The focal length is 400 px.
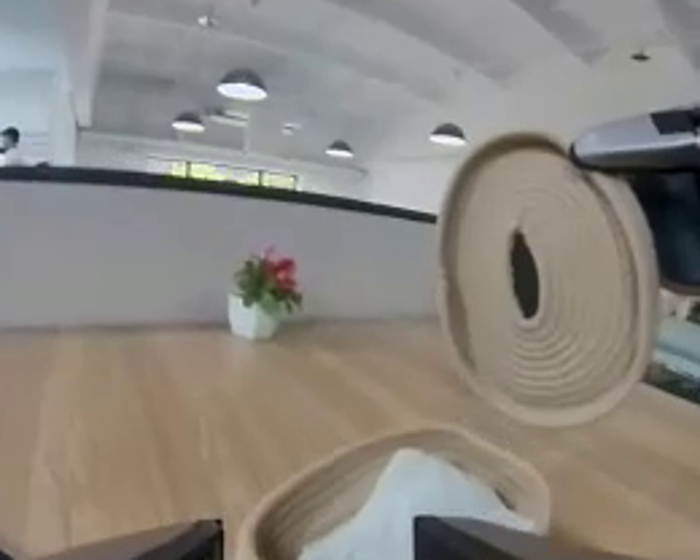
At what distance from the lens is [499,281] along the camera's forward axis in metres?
0.323

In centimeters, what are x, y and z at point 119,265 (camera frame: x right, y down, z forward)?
(-38.5, -3.2, 62.5)

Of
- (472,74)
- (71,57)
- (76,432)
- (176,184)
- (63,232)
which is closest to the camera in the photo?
(76,432)

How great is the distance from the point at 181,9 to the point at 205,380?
5688mm

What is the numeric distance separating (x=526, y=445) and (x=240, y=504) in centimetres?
33.3

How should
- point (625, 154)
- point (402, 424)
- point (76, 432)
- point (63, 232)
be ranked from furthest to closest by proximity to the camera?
point (63, 232), point (402, 424), point (76, 432), point (625, 154)

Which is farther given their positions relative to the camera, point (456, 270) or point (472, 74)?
point (472, 74)

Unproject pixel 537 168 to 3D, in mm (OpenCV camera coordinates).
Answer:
(139, -85, 289)

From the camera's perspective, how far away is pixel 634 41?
434.8 centimetres

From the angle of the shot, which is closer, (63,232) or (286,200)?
(63,232)

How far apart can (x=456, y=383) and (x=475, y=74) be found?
6720mm

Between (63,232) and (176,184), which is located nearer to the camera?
(63,232)

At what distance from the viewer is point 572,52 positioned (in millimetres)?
4804

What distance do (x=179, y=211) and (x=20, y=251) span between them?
10.64 inches

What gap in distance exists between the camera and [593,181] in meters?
0.252

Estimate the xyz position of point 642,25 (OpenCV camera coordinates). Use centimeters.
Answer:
(343.8, -307.6, 393.3)

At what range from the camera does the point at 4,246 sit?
0.514 metres

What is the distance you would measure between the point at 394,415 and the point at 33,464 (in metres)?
0.381

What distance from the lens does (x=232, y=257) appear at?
73.8 cm

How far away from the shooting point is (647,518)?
0.993 feet

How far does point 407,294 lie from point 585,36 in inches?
223.12

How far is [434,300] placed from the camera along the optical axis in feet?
3.489

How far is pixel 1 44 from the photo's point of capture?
3460 millimetres
